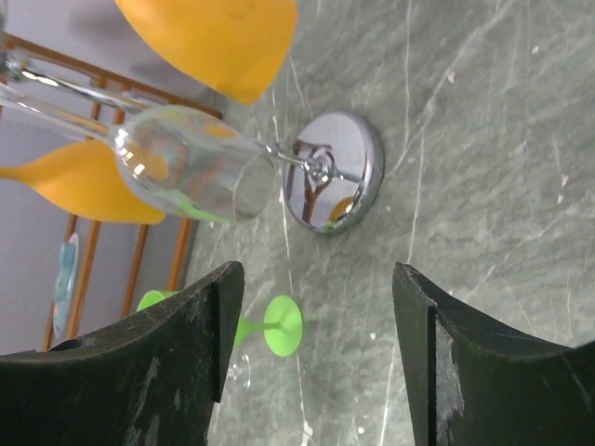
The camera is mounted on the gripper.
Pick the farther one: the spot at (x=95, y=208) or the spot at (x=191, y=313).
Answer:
the spot at (x=95, y=208)
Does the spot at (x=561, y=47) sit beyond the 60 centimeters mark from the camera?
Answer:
nope
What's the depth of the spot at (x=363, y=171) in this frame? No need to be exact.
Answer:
42 centimeters
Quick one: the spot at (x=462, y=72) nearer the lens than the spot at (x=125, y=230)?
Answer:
yep
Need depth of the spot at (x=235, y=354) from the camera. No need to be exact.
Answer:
58 centimeters
